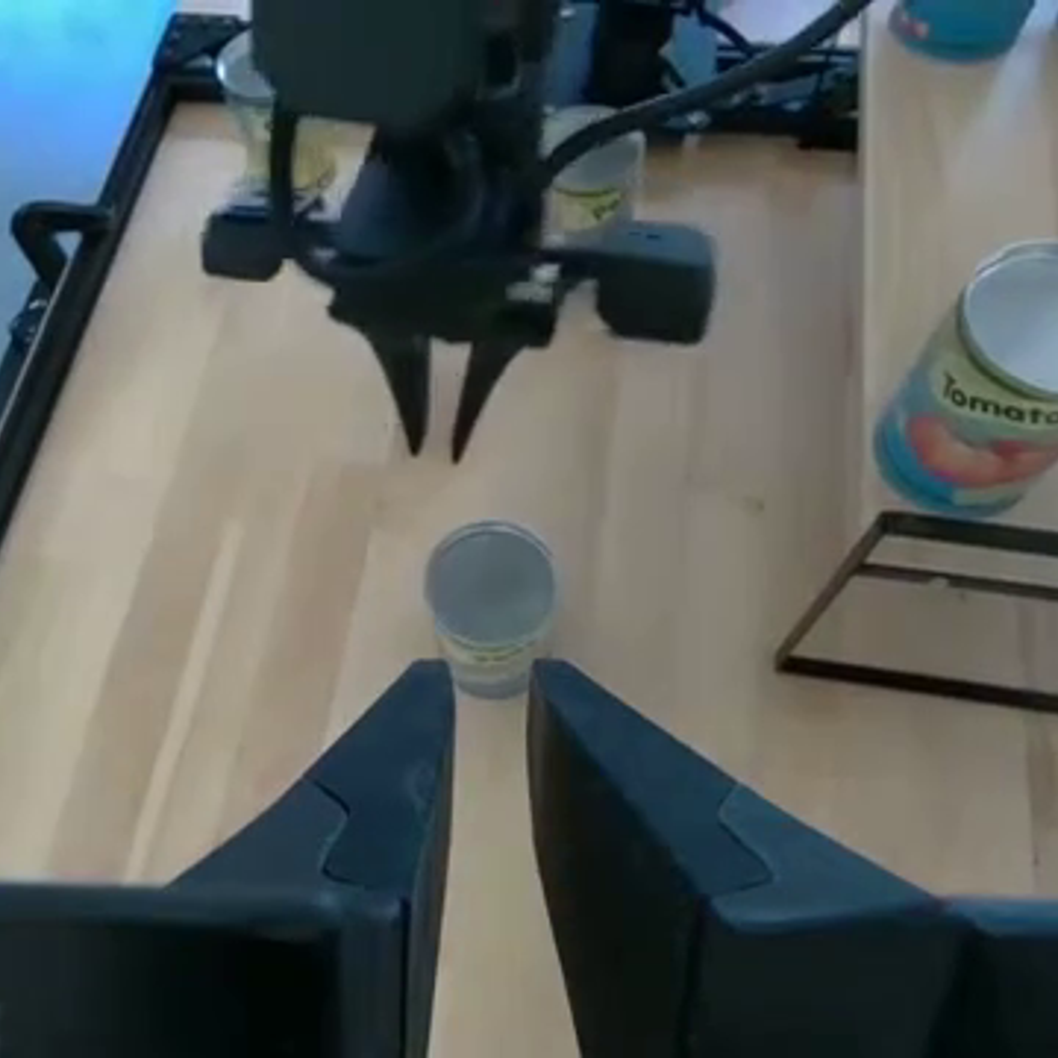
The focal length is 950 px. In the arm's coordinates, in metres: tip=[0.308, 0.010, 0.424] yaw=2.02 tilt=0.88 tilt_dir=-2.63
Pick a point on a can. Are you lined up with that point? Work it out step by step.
Can: pixel (1050, 339)
Where the gripper would land if lowered straight down: (481, 1004)
Offset right in the picture ≈ 0.211 m
Offset up in the picture ≈ 0.193 m
Picture right, in the arm's axes = (cos(yaw), sin(yaw)) = (cos(2.02), sin(2.02)) = (-0.434, 0.901)
Picture up, in the arm's axes = (-sin(yaw), cos(yaw)) = (-0.901, -0.434)
Move = offset right × picture right + offset up × picture up = 0.211 × (-0.434, 0.901) + 0.193 × (-0.901, -0.434) = (-0.265, 0.106) m
Goal = tip + move = (0.308, 0.010) + (-0.265, 0.106) = (0.043, 0.116) m
Distance to move = √((-0.265)² + 0.106²) = 0.285 m
Lined up (within 0.02 m)? 0.285 ≥ 0.02, so no
